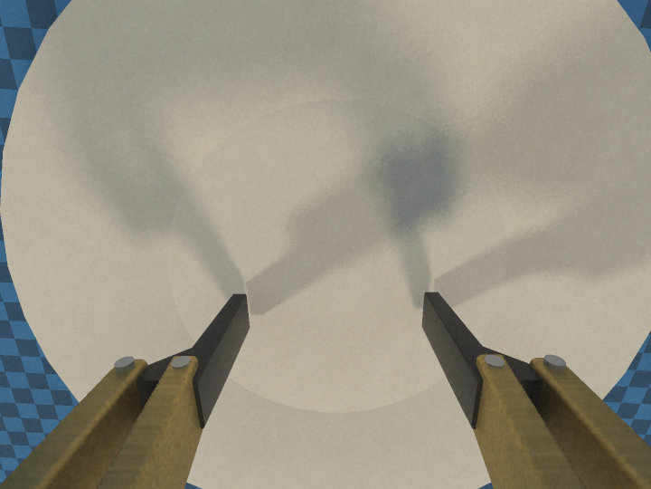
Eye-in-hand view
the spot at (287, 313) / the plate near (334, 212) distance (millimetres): 48
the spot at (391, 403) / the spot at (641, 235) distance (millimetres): 118
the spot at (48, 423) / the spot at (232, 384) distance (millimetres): 103
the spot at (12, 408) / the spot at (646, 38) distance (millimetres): 308
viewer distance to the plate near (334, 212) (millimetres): 122
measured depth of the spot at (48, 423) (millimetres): 164
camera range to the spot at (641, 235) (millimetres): 111
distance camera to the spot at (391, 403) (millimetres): 152
